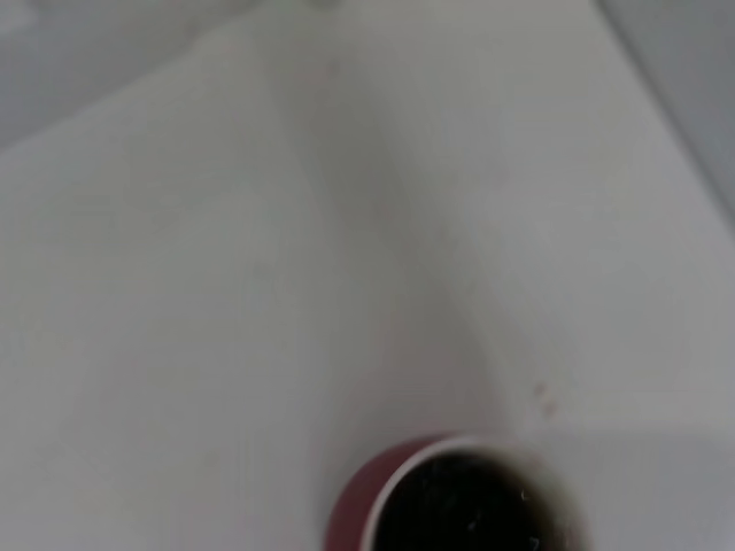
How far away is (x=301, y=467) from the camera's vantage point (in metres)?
0.306

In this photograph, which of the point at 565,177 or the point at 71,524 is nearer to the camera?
the point at 71,524

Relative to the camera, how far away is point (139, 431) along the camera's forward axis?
30.1 cm

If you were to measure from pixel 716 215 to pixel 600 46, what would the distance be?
11.9cm

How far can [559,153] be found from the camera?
384 millimetres

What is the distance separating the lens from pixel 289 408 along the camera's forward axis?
314mm

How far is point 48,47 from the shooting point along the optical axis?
0.361m

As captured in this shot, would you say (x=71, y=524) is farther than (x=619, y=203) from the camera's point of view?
No

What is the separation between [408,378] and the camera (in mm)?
327

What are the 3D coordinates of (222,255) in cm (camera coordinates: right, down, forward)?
(-7.4, -1.1, 33.5)

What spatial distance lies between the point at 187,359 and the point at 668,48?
1.014 ft

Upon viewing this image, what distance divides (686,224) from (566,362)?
0.109m

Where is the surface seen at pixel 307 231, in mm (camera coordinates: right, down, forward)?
(-34, -23, 346)

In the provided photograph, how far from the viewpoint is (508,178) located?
374mm

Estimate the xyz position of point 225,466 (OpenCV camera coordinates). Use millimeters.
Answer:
(-64, 82, 301)

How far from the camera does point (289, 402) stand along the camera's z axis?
31.5 centimetres

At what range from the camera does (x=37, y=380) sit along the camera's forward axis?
0.992 ft

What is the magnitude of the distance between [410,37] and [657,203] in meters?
0.165

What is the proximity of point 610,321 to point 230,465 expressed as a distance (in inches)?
7.78

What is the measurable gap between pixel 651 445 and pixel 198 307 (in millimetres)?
224
